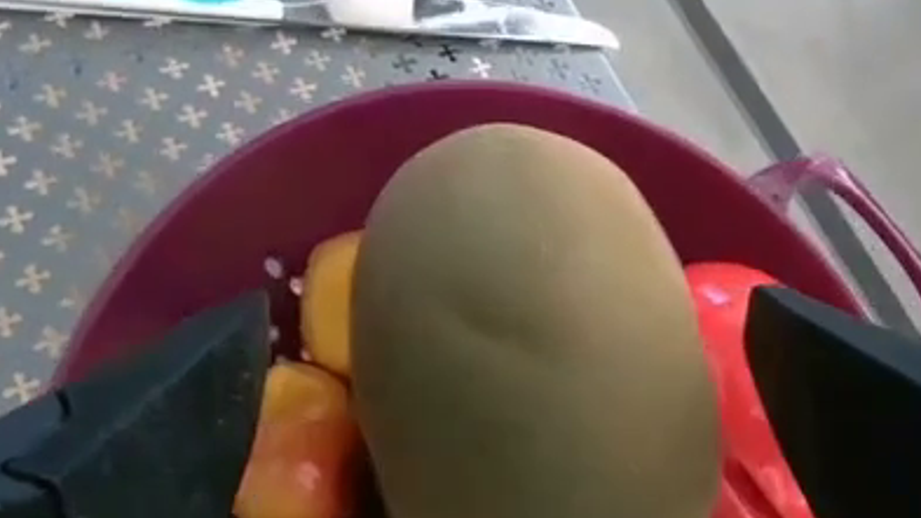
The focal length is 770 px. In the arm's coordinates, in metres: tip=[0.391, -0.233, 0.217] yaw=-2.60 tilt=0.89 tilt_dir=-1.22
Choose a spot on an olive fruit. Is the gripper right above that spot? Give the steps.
Olive fruit: pixel (519, 355)
Going straight down, the gripper lands at: (527, 330)
Offset right in the picture ≈ -0.007 m
Offset up in the picture ≈ -0.009 m
Picture right, in the arm's axes = (cos(yaw), sin(yaw)) = (cos(-2.60), sin(-2.60)) = (-0.857, -0.516)
Picture up, in the arm's axes = (-sin(yaw), cos(yaw)) = (0.516, -0.857)
Move = offset right × picture right + offset up × picture up = -0.007 × (-0.857, -0.516) + (-0.009) × (0.516, -0.857) = (0.001, 0.011) m
Goal = tip + move = (0.391, -0.233) + (0.001, 0.011) = (0.392, -0.222) m
Length of the move = √(0.001² + 0.011²) = 0.011 m
Lined up (within 0.02 m)? 0.011 < 0.02, so yes
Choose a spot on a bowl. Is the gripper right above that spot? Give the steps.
Bowl: pixel (254, 198)
Going straight down, the gripper lands at: (527, 330)
Offset right in the picture ≈ -0.041 m
Offset up in the picture ≈ 0.028 m
Picture right, in the arm's axes = (cos(yaw), sin(yaw)) = (cos(-2.60), sin(-2.60)) = (-0.857, -0.516)
Picture up, in the arm's axes = (-sin(yaw), cos(yaw)) = (0.516, -0.857)
Move = offset right × picture right + offset up × picture up = -0.041 × (-0.857, -0.516) + 0.028 × (0.516, -0.857) = (0.050, -0.003) m
Goal = tip + move = (0.391, -0.233) + (0.050, -0.003) = (0.441, -0.236) m
Length of the move = √(0.050² + (-0.003)²) = 0.050 m
Lined up (within 0.02 m)? 0.050 ≥ 0.02, so no
